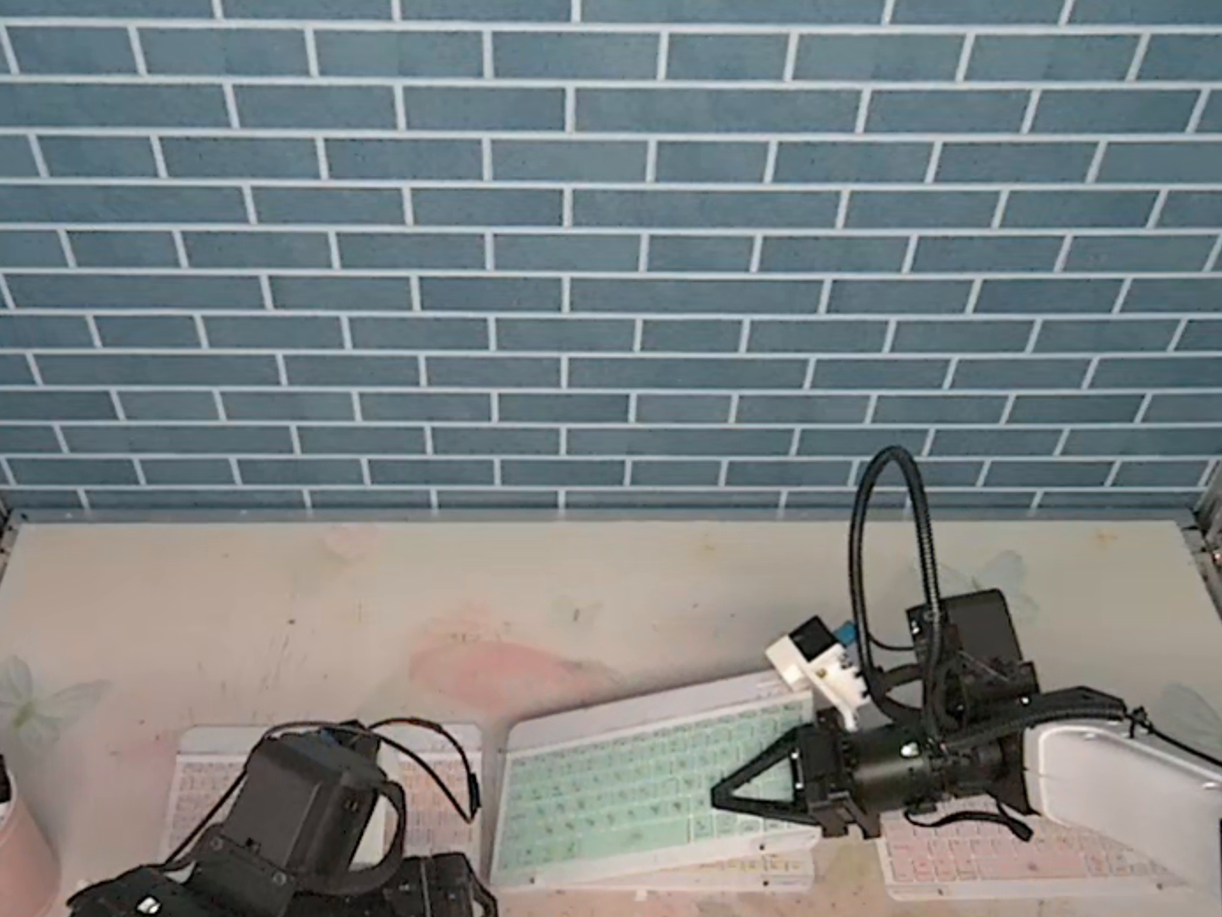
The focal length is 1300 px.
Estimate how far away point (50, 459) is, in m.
1.225
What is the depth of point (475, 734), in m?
1.067
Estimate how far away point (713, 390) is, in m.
1.160
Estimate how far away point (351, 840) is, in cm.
63.4
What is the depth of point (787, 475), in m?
1.239
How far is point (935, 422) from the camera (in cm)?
119.8
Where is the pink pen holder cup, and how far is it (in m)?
(0, 887), 0.908 m
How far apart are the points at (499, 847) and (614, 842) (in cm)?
9.7
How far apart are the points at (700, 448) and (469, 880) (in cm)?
60.1
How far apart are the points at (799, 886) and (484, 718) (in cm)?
28.8
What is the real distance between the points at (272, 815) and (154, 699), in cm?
54.3
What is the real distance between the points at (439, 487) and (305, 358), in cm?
18.4
